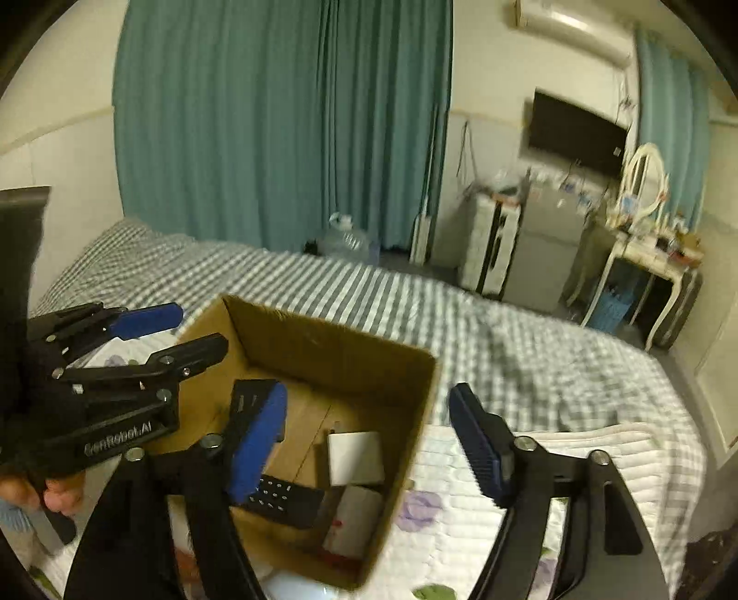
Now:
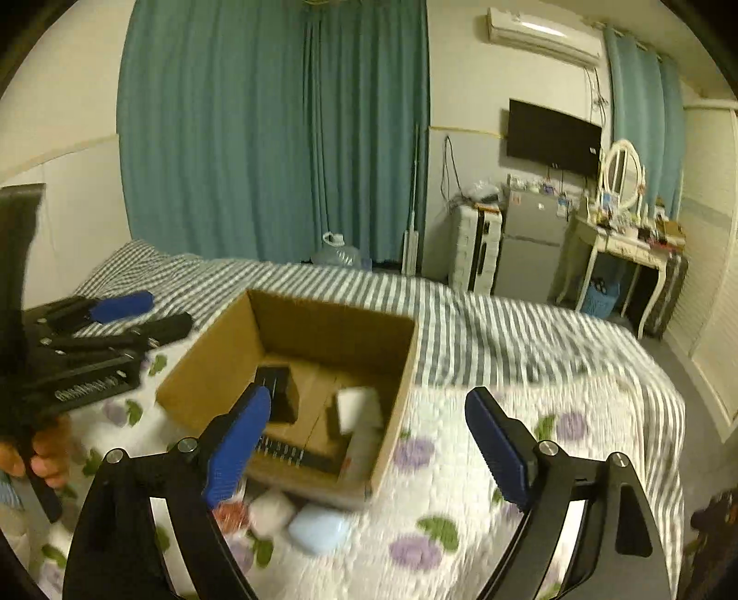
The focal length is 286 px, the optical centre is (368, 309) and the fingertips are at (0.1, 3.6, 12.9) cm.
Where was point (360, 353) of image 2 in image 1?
[363, 382]
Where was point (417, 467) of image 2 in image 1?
[419, 525]
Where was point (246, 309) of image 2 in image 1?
[223, 317]
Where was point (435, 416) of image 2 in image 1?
[445, 462]
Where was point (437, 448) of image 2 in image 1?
[445, 503]
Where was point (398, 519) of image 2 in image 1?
[393, 585]
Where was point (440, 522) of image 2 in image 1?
[440, 590]
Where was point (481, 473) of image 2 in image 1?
[492, 533]
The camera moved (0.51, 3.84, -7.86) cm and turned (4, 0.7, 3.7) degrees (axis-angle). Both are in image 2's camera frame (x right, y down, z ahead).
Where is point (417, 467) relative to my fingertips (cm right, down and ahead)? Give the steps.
Match in image 1: (419, 525)
Lens distortion: too large to triangulate
Estimated depth: about 26.3 cm
Right of the camera: about 5.2 cm
Down from the camera: about 16.6 cm
From the fingertips = (right, down, depth) - fingertips = (5.2, 16.6, 26.3) - (0.1, 3.6, 12.9) = (5.1, 13.0, 13.4) cm
Is that point where the fingertips would close? no
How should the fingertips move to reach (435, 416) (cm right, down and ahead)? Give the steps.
Match in image 1: (445, 462)
Lens distortion: too large to triangulate
Estimated depth: about 31.3 cm
Right of the camera: about 7.9 cm
Down from the camera: about 12.5 cm
From the fingertips = (right, down, depth) - fingertips = (7.9, 12.5, 31.3) - (0.1, 3.6, 12.9) = (7.8, 8.9, 18.4) cm
Is that point where the fingertips would close? no
